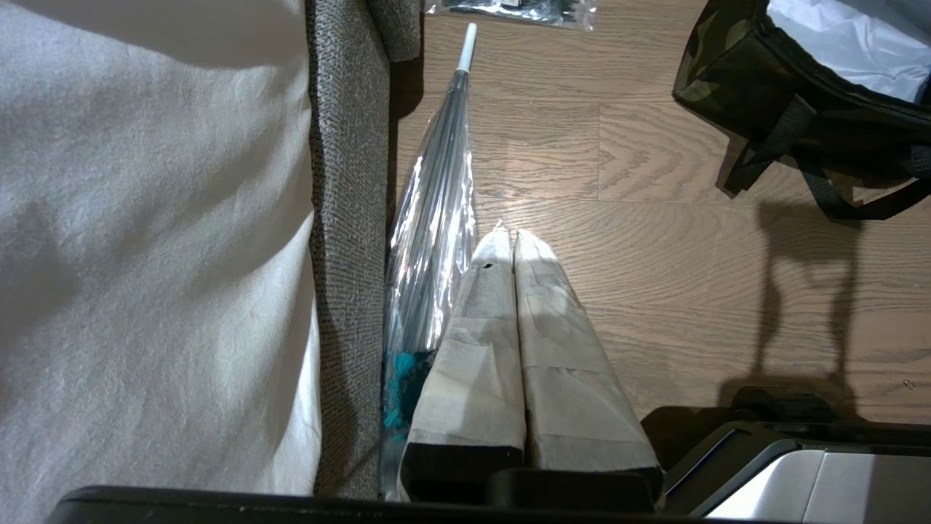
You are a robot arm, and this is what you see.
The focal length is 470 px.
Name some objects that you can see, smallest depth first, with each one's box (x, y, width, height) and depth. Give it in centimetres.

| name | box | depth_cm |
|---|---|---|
| white blanket | [0, 0, 320, 524] | 15.0 |
| camouflage bag | [674, 0, 257, 220] | 50.3 |
| clear plastic umbrella | [379, 24, 97, 476] | 57.9 |

